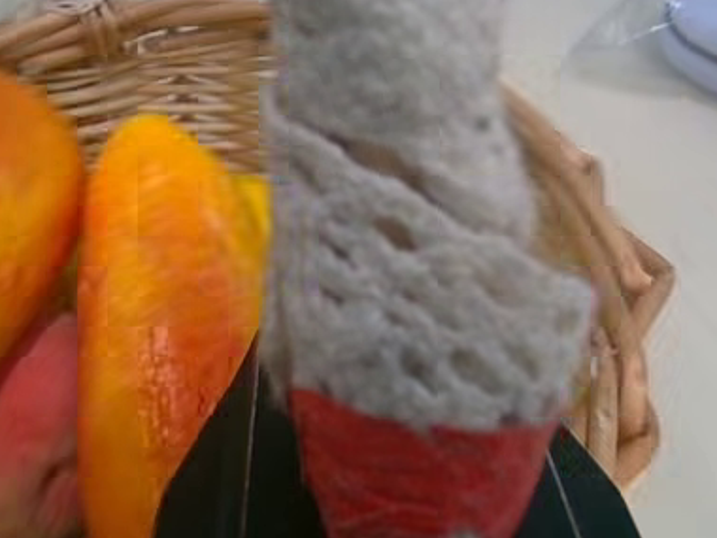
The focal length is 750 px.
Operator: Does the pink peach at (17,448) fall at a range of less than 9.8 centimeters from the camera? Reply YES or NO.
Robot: NO
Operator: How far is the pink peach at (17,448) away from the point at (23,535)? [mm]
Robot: 20 millimeters
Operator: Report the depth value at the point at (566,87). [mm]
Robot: 384 millimeters
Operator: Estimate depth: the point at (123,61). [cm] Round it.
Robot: 21 centimeters
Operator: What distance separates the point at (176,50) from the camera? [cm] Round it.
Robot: 22 centimeters
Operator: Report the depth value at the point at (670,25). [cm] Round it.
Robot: 41 centimeters
